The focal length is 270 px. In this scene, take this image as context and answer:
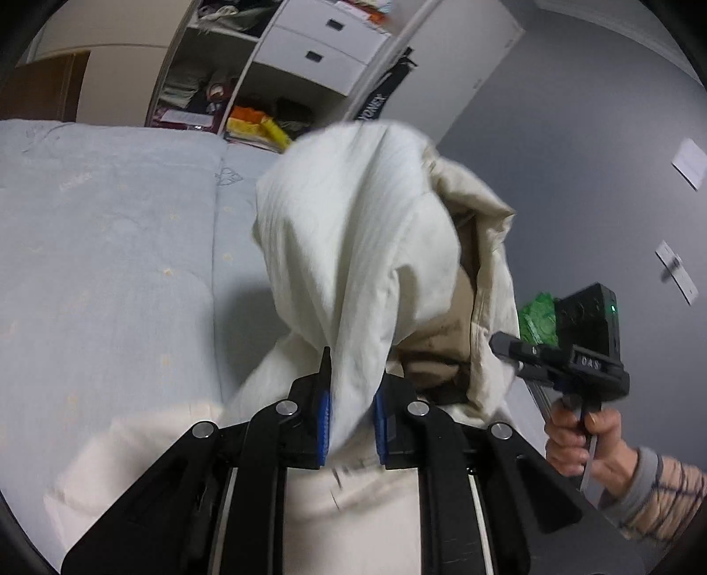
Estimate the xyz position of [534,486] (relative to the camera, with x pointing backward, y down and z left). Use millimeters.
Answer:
(-44, 50, -46)

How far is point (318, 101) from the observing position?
1321 millimetres

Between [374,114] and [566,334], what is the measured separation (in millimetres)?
1743

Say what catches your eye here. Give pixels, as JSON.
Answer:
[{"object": "cream garment", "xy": [354, 230]}, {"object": "striped sleeve", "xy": [659, 491]}]

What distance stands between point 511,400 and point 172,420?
532 mm

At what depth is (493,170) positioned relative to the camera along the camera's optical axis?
60.34 inches

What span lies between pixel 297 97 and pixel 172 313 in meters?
1.599

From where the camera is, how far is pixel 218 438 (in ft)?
0.211

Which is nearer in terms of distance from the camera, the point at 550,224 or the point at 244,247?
the point at 244,247

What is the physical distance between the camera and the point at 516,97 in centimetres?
130.0

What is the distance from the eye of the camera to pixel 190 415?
0.162 metres

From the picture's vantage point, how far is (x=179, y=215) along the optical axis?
12.79 inches

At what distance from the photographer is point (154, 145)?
0.391 metres

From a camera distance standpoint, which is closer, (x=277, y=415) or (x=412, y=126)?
(x=277, y=415)

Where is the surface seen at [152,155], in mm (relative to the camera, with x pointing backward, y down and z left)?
(-371, -264, 389)

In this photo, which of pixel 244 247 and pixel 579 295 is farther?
pixel 244 247

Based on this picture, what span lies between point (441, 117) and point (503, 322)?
2126 mm
